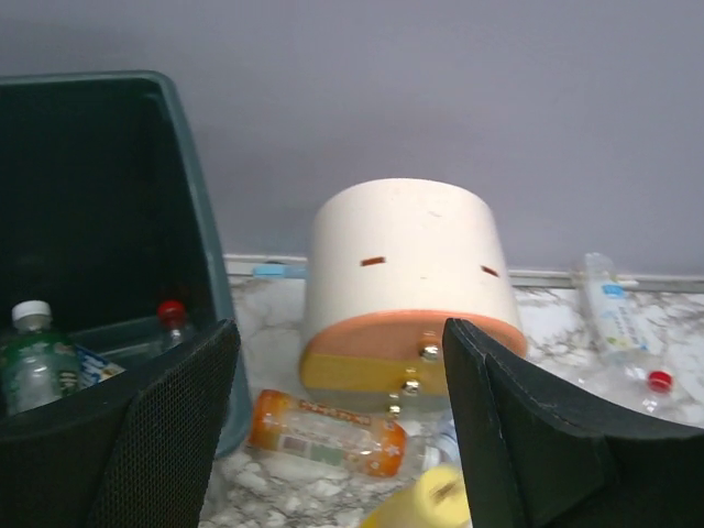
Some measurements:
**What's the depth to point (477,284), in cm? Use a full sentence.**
Point (477,284) has a depth from the camera of 43.4 cm.

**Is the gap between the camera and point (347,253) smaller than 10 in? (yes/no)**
no

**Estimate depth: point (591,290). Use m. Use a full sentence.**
Seen from the camera, point (591,290) lies at a depth of 0.718 m.

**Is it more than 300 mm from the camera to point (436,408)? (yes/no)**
yes

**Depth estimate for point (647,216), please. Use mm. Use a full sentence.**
Point (647,216) has a depth from the camera of 689 mm.

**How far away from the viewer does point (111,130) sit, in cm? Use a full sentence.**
In this image, the depth of point (111,130) is roughly 40.0 cm.

